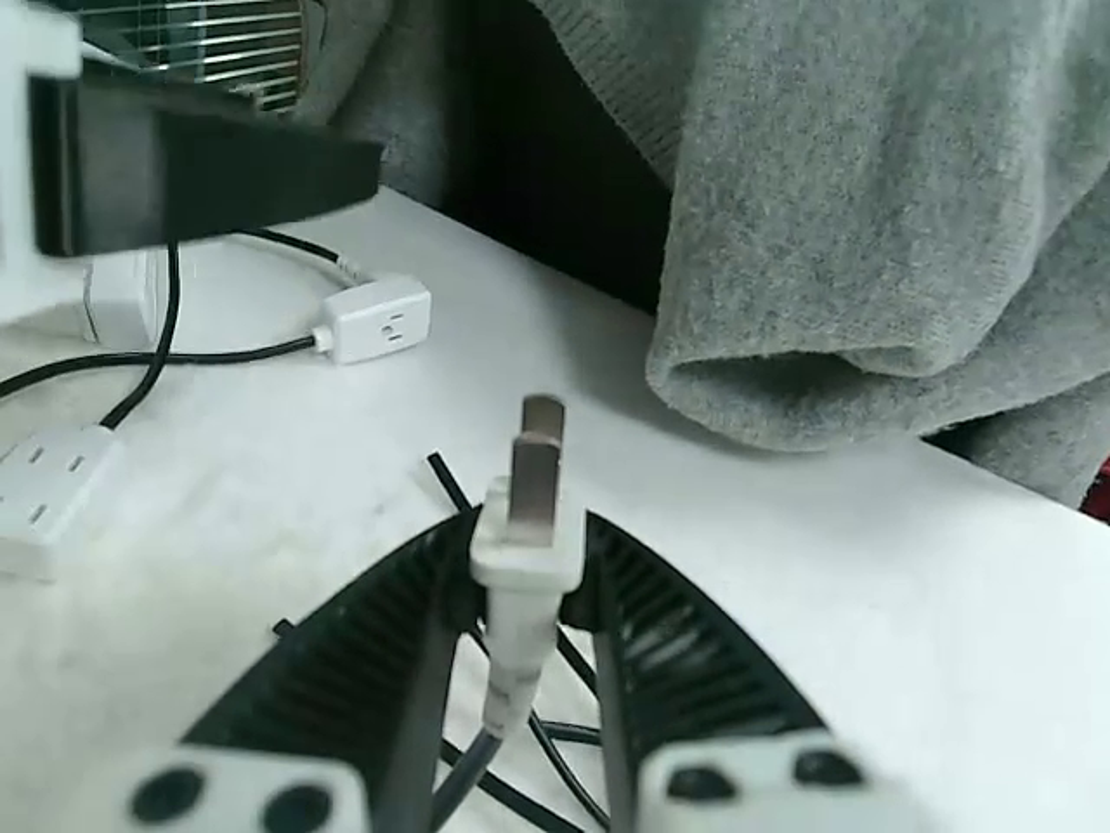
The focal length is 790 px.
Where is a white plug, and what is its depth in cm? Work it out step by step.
Pixel: (375, 320)
Edges: (316, 338), (431, 299)
Size in the image = sqrt((431 - 316)**2 + (338 - 299)**2) = 121 px
Actual size ~ 5.8 cm
Depth = focal length * actual size / size in the image = 790 * 5.8 / 121 = 37.9 cm
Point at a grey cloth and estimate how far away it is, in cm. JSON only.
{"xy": [880, 165], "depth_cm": 28.9}
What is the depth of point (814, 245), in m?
0.301
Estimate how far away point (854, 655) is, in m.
0.314
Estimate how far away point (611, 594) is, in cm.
11.2
